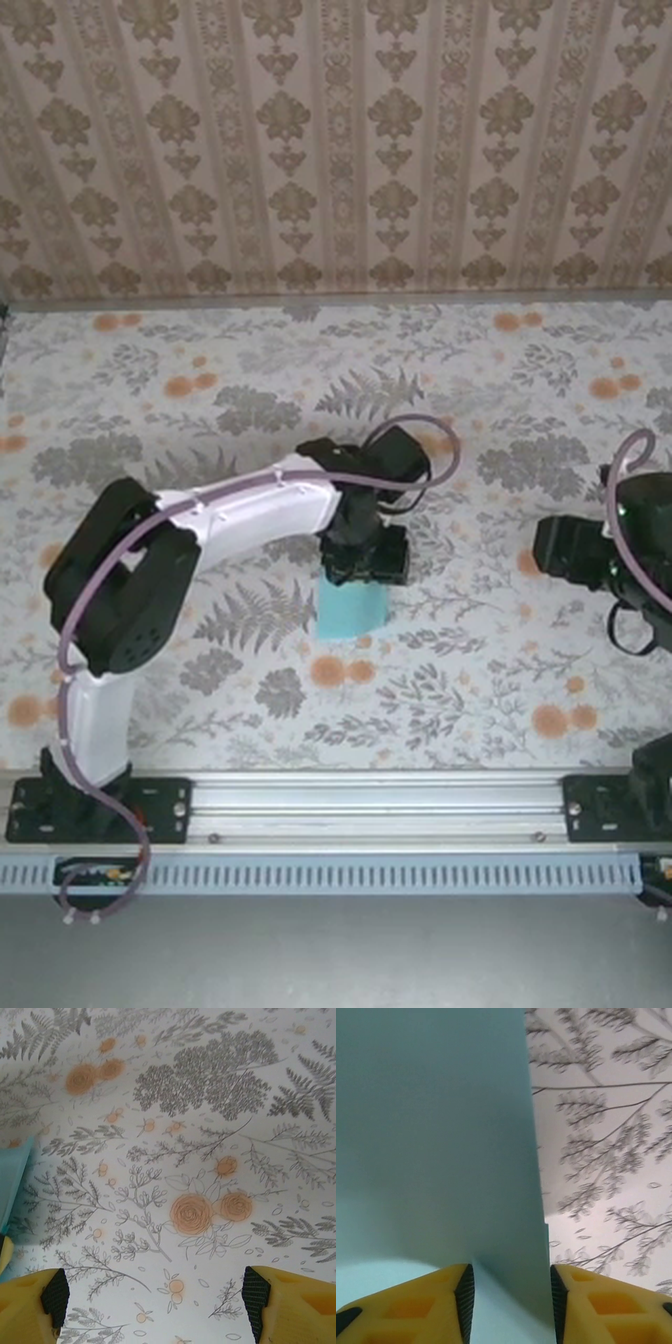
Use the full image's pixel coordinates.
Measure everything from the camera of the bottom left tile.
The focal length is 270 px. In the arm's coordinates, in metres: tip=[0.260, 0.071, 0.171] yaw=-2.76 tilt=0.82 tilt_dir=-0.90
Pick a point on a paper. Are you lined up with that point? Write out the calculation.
Paper: pixel (3, 1186)
Where the gripper would land if it went straight down: (209, 1273)
Offset right in the image ≈ -0.236 m
Offset up in the image ≈ 0.102 m
Image right, in the arm's axes = (cos(yaw), sin(yaw)) = (cos(-2.76), sin(-2.76)) = (-0.928, -0.372)
Image up, in the arm's axes = (-sin(yaw), cos(yaw)) = (0.372, -0.928)
Move = offset right · image right + offset up · image up = -0.236 · (-0.928, -0.372) + 0.102 · (0.372, -0.928) = (0.257, -0.007) m
New position = tip + move = (0.260, 0.071) + (0.257, -0.007) = (0.517, 0.064) m
Distance to move = √(0.257² + (-0.007)²) = 0.257 m
Lined up (within 0.02 m)? 0.257 ≥ 0.02, so no
